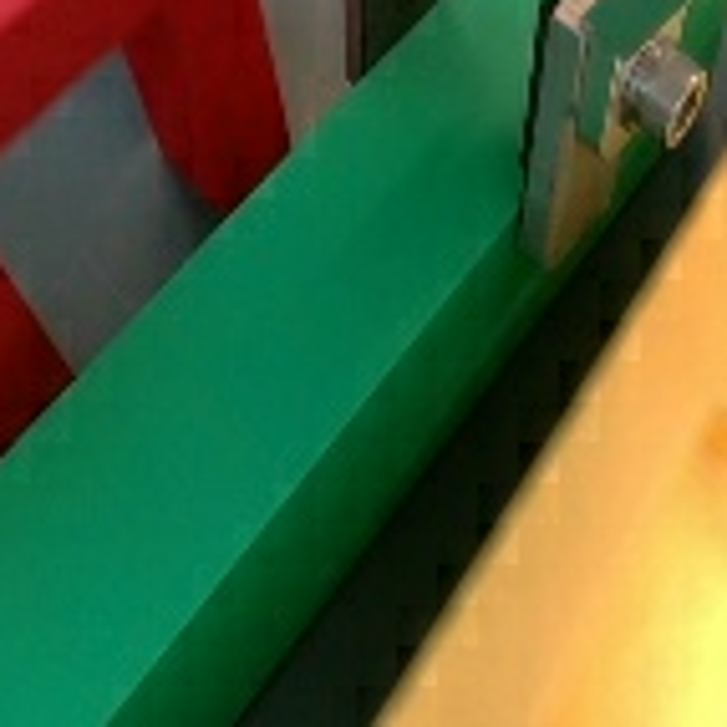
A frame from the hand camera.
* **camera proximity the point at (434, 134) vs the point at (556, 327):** The point at (434, 134).
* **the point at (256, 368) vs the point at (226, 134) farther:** The point at (226, 134).
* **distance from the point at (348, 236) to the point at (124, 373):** 1.5 inches.
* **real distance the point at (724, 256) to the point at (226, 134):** 4.2 inches.
